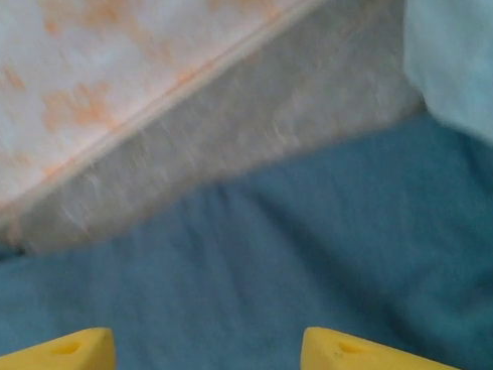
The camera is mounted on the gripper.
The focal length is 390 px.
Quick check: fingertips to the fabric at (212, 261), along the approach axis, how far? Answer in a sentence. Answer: The fabric at (212, 261) lies ahead of the gripper tips, along the gripper axis, by 15 cm.
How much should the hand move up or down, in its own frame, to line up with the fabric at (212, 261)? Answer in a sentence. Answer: In the tool frame, the vertical correction needed to align with the fabric at (212, 261) is 8 cm down.
